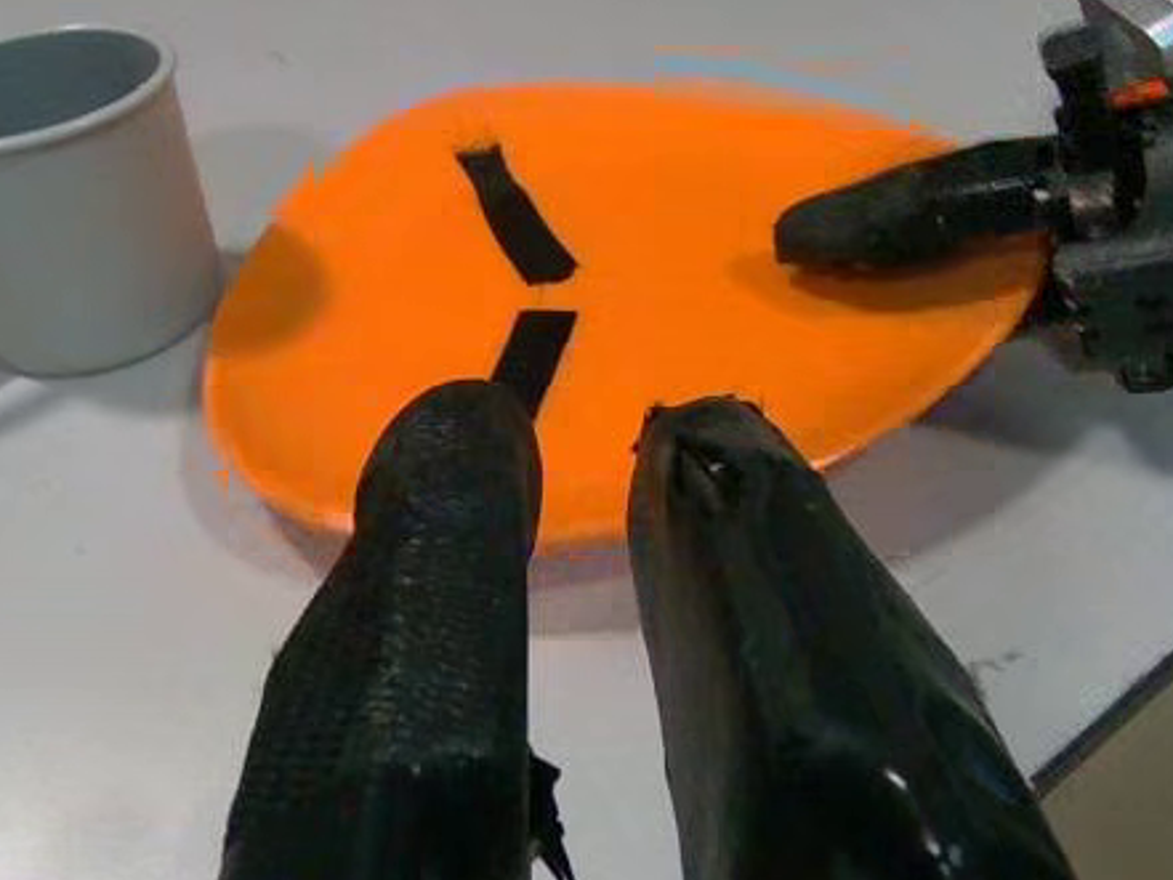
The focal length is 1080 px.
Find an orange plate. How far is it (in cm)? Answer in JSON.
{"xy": [373, 291], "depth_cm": 32.7}
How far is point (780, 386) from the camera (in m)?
0.272
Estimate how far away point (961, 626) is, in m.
0.230
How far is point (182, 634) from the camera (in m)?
0.244
